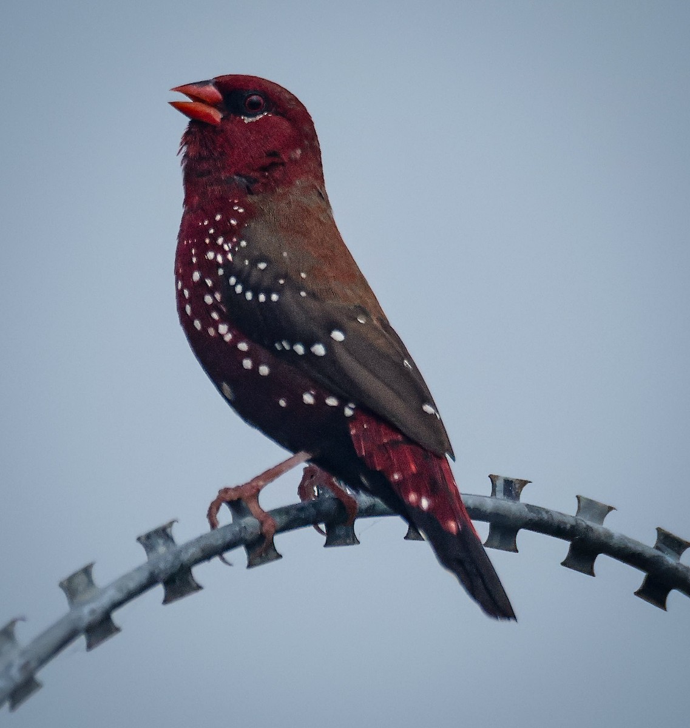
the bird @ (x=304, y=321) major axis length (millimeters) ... 104
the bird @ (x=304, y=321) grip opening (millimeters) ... 31
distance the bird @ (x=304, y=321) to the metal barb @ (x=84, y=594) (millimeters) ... 67
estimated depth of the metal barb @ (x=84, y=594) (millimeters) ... 196
